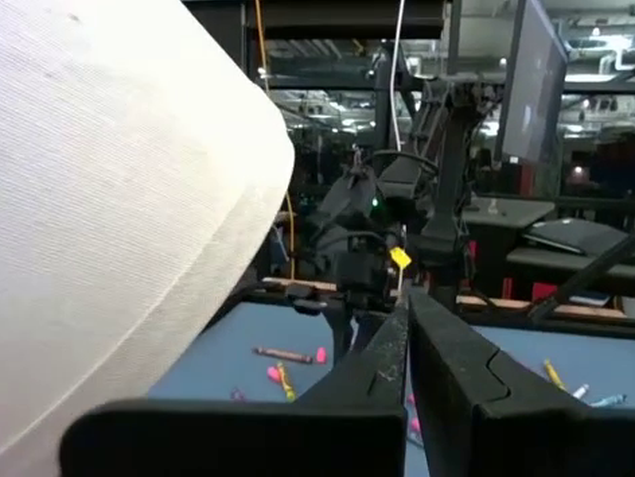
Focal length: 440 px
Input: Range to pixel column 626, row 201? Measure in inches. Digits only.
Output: 125.1
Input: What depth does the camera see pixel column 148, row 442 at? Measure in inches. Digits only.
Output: 1.5
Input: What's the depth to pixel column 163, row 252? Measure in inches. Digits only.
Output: 4.5
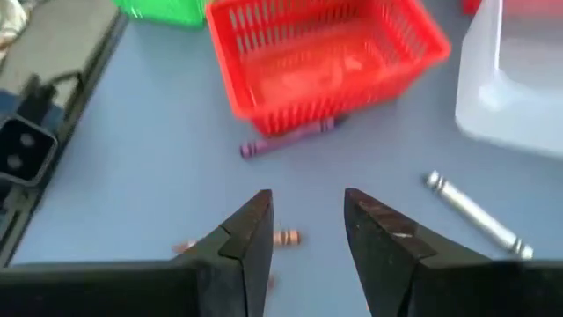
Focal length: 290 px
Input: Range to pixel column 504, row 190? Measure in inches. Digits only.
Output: 8.3
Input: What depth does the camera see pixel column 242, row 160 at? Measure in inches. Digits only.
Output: 9.1
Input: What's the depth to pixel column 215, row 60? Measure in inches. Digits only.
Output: 10.8
